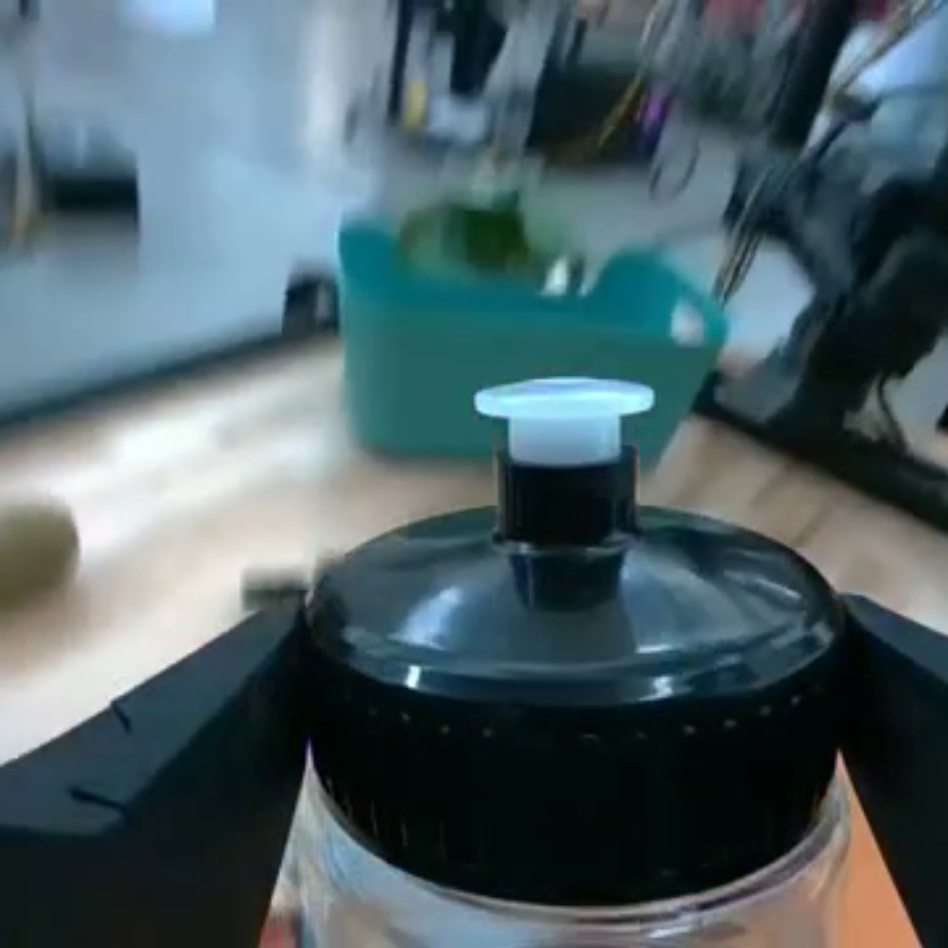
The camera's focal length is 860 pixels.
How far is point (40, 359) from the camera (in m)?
2.475
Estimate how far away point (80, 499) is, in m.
0.502
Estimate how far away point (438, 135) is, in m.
4.970
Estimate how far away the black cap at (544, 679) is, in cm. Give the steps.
Actual size ≈ 5.4 cm
Edges: (314, 679), (833, 679)
Size in the image = 833 - 314 = 519 px
Distance from the camera = focal length × actual size / size in the image = 860 × 5.4 / 519 = 8.9 cm
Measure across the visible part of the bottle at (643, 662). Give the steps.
Actual size ≈ 5.7 cm
Edges: (309, 662), (846, 662)
Size in the image = 846 - 309 = 537 px
